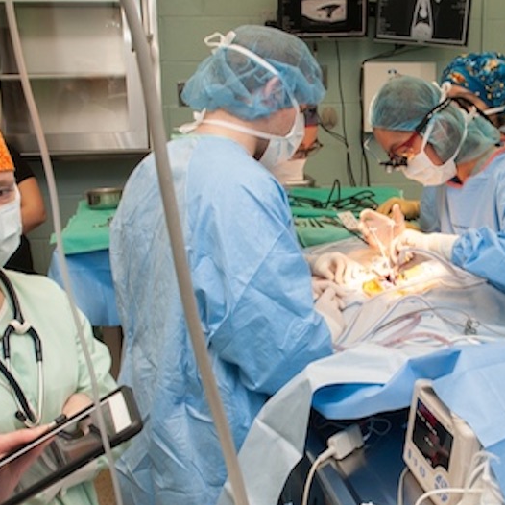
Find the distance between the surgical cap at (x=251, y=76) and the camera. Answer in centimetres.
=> That's 210.3 cm.
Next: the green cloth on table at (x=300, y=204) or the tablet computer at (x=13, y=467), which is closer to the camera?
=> Should be the tablet computer.
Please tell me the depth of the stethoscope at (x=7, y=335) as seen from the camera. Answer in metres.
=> Around 1.680 m.
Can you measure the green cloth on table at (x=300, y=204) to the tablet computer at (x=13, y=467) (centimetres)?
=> About 183.8 cm, straight-line.
